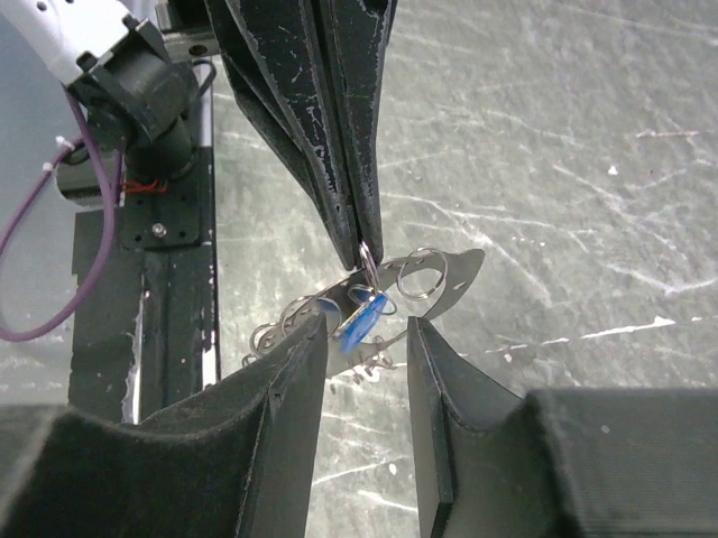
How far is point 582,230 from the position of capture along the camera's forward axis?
0.50 meters

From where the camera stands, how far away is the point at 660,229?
1.642ft

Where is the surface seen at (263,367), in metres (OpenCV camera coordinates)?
(-0.020, 0.020, 0.102)

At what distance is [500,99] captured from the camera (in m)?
0.57

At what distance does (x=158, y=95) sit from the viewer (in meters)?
0.39

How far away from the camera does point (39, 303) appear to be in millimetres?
442

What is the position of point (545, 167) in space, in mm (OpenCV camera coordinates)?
(207, -113, 527)

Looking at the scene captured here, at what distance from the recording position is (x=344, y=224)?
0.15 m

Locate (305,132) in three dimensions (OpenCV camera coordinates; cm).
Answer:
(-1.4, -3.7, 13.4)

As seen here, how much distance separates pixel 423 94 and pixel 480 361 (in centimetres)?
31.6

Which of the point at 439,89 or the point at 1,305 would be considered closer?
the point at 1,305

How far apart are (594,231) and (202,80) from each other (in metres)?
0.46

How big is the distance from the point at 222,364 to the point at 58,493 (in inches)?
16.19

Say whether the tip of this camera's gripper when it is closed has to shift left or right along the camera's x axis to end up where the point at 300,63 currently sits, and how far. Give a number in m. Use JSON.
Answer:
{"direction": "left", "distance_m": 0.018}

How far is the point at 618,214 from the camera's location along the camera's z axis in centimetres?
50.6

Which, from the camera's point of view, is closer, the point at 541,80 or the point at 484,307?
the point at 484,307

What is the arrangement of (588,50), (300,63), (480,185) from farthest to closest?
(588,50) → (480,185) → (300,63)

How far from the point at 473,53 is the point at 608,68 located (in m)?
0.17

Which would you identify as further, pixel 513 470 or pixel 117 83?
pixel 117 83

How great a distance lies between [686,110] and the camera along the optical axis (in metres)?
0.57

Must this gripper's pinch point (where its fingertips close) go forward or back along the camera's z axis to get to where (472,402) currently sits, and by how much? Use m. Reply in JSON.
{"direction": "back", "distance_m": 0.072}

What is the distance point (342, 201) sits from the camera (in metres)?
0.15

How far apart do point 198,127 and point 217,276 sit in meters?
0.18

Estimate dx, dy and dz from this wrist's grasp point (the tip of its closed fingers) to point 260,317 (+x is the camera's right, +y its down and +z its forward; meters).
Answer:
(-0.091, 0.026, 0.297)

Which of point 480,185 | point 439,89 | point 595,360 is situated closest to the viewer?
point 595,360

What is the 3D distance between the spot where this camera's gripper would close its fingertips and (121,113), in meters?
0.33

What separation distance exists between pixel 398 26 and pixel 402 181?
23.3cm
